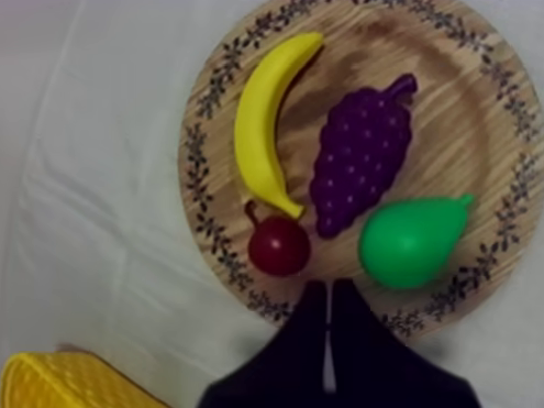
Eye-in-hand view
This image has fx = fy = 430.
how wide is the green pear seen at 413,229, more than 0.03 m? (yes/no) yes
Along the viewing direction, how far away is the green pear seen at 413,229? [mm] approx. 291 mm
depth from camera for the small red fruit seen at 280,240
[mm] approx. 329 mm
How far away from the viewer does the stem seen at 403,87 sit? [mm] approx. 313 mm
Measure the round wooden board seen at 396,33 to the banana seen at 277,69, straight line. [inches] approx. 4.2 in
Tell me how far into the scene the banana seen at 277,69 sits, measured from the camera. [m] approx. 0.338 m
